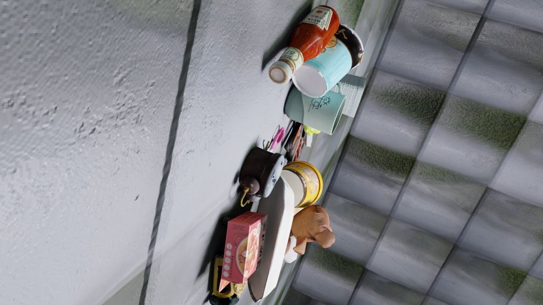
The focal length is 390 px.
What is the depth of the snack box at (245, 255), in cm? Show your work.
Endpoints: (248, 211), (239, 283)
Physical span ≈ 13.3 cm
Span in pixels = √((248 - 239)² + (283 - 211)²) = 73 px
Depth = focal length × physical span / span in pixels = 390 × 13.3 / 73 = 71.1 cm
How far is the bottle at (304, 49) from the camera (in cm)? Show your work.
Endpoints: (333, 9), (273, 82)
Physical span ≈ 15.4 cm
Span in pixels = √((333 - 273)² + (82 - 9)²) = 94 px
Depth = focal length × physical span / span in pixels = 390 × 15.4 / 94 = 63.9 cm
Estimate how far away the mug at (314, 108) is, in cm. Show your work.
Endpoints: (286, 97), (341, 115)
Physical span ≈ 11.8 cm
Span in pixels = √((341 - 286)² + (115 - 97)²) = 58 px
Depth = focal length × physical span / span in pixels = 390 × 11.8 / 58 = 79.3 cm
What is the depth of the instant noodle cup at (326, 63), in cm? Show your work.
Endpoints: (357, 35), (302, 93)
Physical span ≈ 15.4 cm
Span in pixels = √((357 - 302)² + (93 - 35)²) = 80 px
Depth = focal length × physical span / span in pixels = 390 × 15.4 / 80 = 75.1 cm
